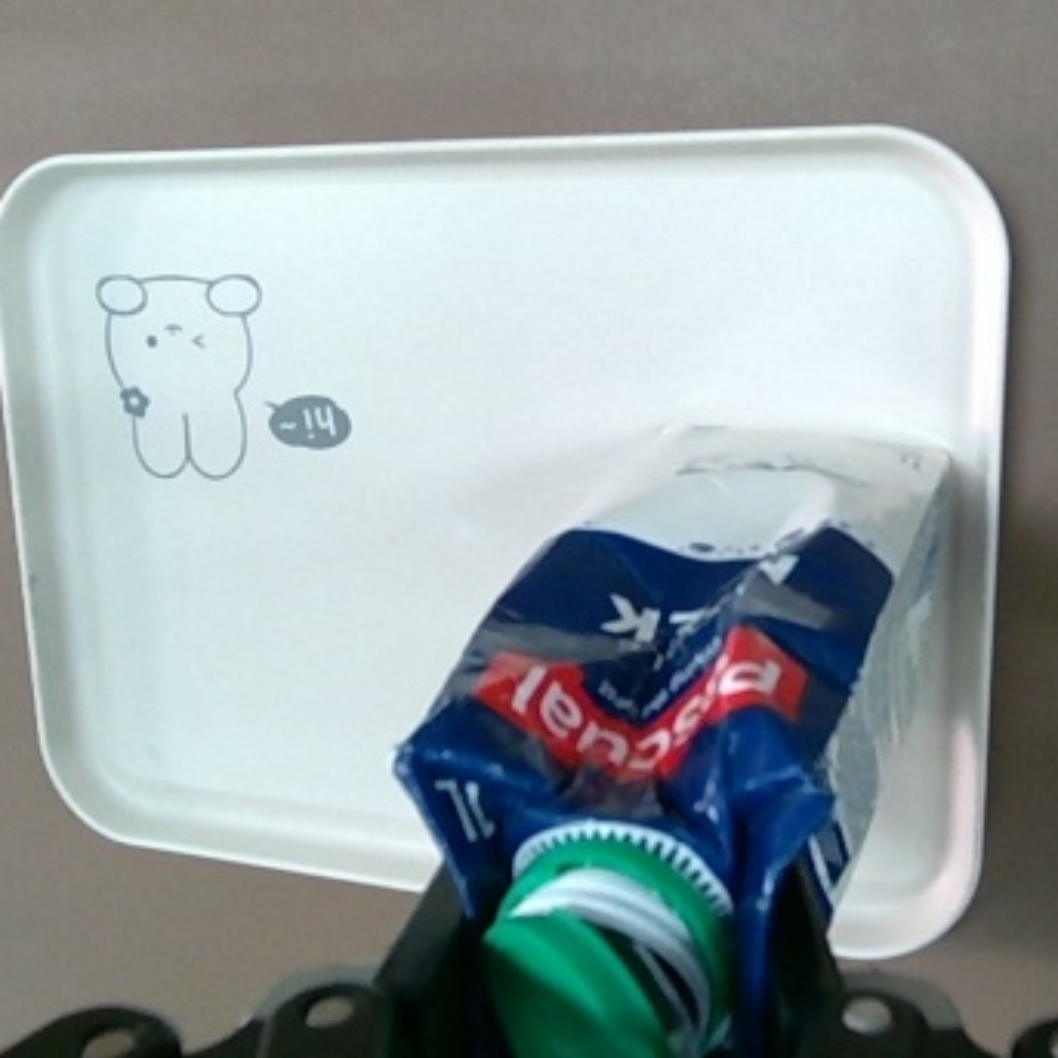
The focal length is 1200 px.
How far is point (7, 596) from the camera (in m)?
0.397
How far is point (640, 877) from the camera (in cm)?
12.8
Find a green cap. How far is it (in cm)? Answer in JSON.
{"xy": [612, 939], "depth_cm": 12.5}
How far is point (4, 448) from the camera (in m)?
0.387
